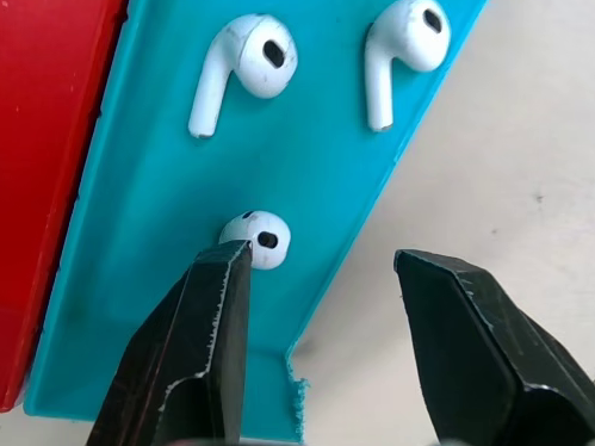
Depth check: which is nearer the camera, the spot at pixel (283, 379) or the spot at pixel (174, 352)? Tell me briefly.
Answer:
The spot at pixel (174, 352).
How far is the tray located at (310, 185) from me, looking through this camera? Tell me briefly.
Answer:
Looks like 13.3 cm.
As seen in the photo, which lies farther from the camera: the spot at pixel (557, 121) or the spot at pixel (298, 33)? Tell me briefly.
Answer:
The spot at pixel (557, 121) is further away.
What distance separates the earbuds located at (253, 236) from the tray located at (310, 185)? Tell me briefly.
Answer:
Estimated: 2.2 cm.
